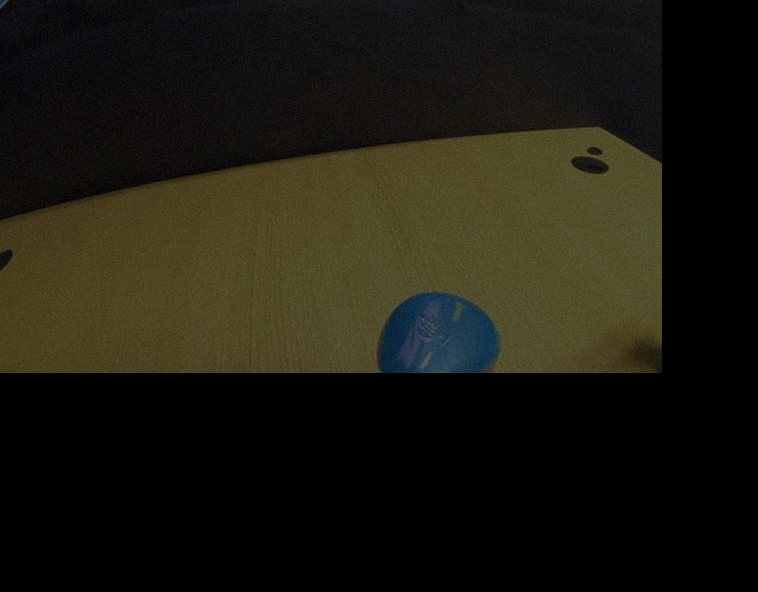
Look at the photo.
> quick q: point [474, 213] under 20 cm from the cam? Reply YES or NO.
NO
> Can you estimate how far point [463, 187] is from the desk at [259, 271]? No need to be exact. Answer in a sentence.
The vector from the desk at [259, 271] to point [463, 187] has a length of 26 cm.
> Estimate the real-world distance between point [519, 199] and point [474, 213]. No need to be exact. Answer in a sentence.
From point [519, 199] to point [474, 213] it is 6 cm.
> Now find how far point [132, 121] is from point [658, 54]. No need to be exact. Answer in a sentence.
Taking depth into account, point [658, 54] and point [132, 121] are 84 cm apart.
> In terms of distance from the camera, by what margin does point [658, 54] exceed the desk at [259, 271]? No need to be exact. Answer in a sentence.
Point [658, 54] is more remote from the camera than the desk at [259, 271] by 14 cm.
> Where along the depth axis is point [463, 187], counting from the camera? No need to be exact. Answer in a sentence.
The z-distance from the camera to point [463, 187] is 45 cm.
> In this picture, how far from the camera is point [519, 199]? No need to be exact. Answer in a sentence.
The camera is separated from point [519, 199] by 42 cm.
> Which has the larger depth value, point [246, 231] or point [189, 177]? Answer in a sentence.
For point [246, 231] versus point [189, 177], the deeper object is point [189, 177].
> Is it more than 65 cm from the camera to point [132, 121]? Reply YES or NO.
NO
